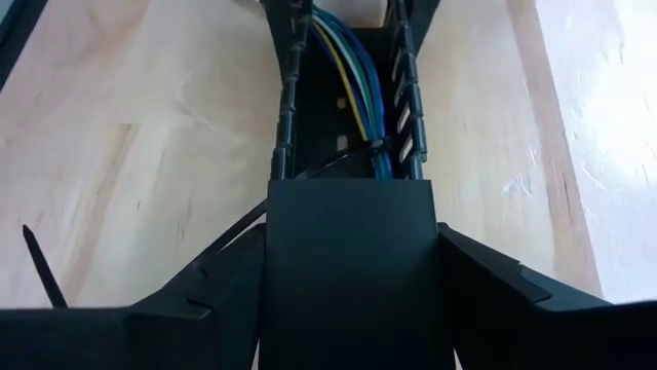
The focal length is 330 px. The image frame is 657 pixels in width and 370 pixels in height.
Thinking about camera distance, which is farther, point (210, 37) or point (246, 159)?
point (210, 37)

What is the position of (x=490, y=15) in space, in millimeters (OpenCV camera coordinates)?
(95, -100, 194)

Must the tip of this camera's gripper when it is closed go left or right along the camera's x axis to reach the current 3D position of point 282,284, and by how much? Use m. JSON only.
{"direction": "left", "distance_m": 0.022}

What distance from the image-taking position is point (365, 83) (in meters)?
0.147

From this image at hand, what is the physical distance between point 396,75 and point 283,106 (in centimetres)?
5.3

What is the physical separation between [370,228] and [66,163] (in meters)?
0.141

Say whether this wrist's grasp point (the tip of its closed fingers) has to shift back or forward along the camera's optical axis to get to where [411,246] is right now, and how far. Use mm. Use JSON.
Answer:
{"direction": "back", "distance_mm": 23}

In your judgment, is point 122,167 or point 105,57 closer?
point 122,167

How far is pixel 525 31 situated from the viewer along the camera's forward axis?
0.191m

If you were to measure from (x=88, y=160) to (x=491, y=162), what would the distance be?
184 millimetres

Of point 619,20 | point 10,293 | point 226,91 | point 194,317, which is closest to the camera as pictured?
point 194,317

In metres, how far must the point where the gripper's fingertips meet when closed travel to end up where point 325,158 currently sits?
0.046

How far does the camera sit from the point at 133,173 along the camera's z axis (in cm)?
14.5

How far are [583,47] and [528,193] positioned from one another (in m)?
0.106

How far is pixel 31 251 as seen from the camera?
5.12 inches

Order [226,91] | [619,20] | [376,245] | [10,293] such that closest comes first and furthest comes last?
[376,245], [10,293], [226,91], [619,20]

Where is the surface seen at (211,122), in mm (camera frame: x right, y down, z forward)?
(-56, -30, 157)

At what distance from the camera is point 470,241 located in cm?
9.0

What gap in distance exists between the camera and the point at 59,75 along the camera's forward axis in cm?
16.3

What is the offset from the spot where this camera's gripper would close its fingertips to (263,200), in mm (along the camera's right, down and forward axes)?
(-39, -12, 35)

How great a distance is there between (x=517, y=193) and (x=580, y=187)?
0.105 feet

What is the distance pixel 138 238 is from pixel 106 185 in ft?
0.098

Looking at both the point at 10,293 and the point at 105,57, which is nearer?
the point at 10,293

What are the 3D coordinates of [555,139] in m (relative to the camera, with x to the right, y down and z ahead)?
(0.113, -0.023, 0.164)

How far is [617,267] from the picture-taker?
0.466 ft

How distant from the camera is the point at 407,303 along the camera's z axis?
82mm

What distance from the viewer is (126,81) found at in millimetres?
164
